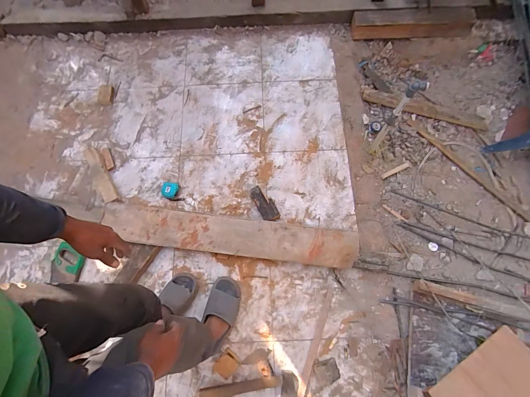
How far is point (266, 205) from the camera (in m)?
1.234
